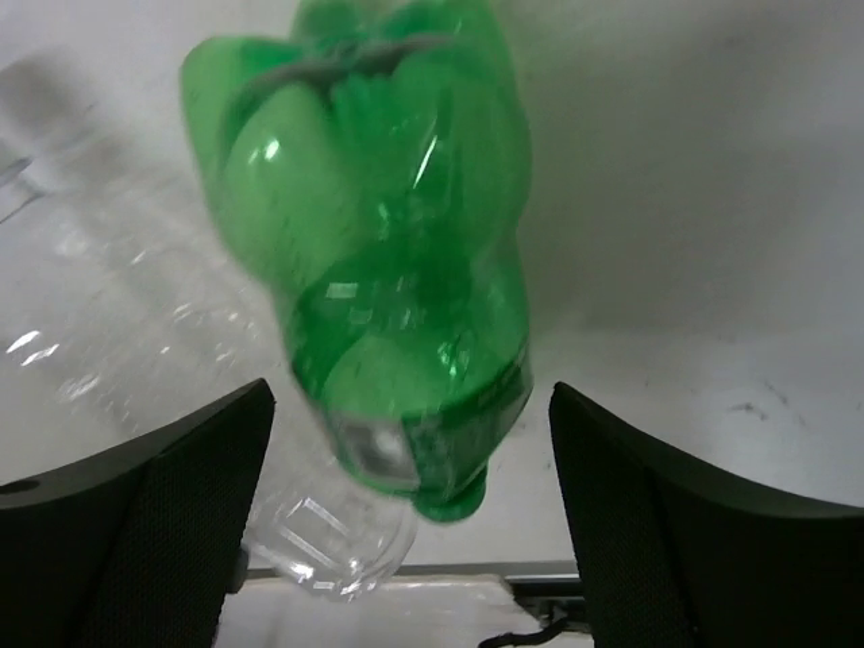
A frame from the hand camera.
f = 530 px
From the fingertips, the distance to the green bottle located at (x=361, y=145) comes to 8 cm.
